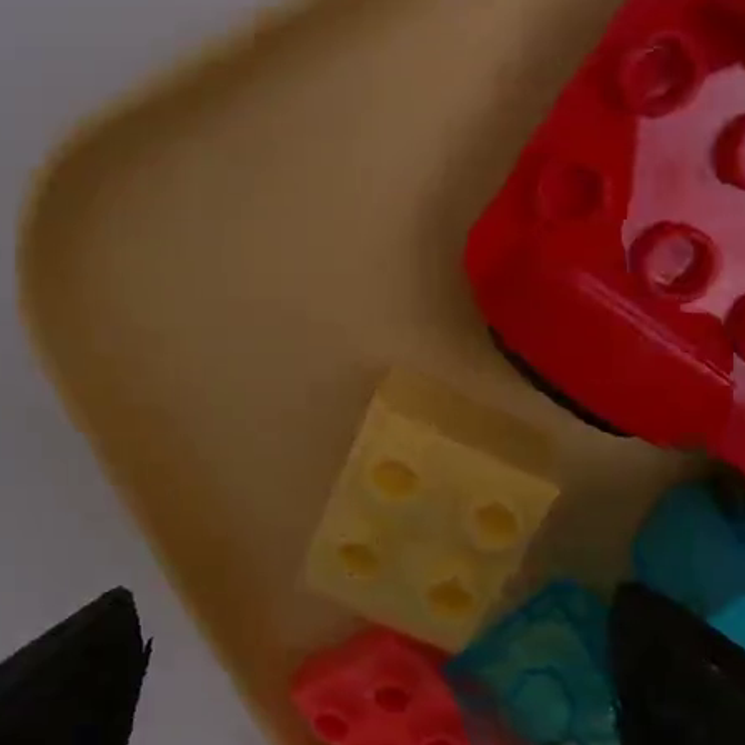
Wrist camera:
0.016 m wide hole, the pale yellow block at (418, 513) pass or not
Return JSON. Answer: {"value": false}
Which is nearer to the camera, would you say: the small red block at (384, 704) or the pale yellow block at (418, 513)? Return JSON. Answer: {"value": "pale yellow block"}
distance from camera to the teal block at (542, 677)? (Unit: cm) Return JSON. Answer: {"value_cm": 12.2}
